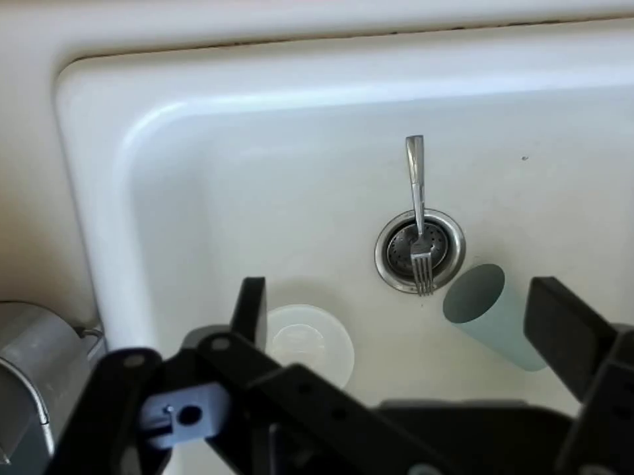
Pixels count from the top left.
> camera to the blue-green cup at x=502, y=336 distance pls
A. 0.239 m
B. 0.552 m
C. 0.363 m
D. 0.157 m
B
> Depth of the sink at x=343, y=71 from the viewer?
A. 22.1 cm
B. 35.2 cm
B
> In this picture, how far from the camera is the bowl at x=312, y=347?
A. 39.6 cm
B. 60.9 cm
B
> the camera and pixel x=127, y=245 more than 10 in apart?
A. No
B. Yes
B
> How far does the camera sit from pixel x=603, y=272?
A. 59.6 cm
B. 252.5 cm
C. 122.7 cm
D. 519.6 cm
A
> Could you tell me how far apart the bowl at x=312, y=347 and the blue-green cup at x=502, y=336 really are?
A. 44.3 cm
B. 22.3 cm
B
